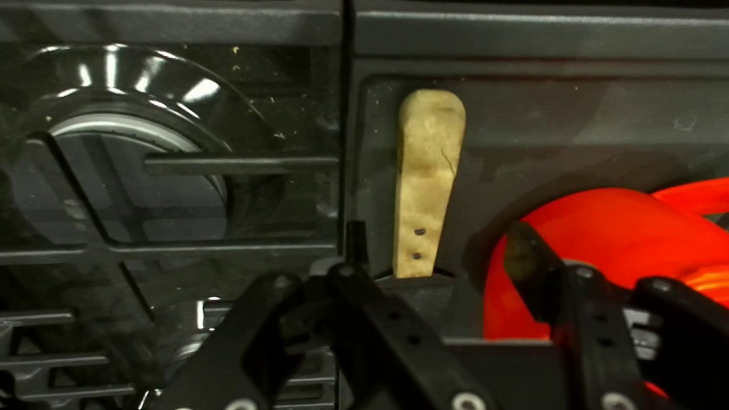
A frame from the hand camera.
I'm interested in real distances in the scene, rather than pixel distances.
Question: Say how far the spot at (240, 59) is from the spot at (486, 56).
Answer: 9.8 centimetres

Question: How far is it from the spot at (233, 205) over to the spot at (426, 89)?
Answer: 12.0 centimetres

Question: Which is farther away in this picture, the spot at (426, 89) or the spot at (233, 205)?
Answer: the spot at (233, 205)

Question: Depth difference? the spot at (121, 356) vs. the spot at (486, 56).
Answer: 15.5 centimetres

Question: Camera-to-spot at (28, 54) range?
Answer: 16.3 centimetres

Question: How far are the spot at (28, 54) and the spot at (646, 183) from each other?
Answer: 29.9 centimetres

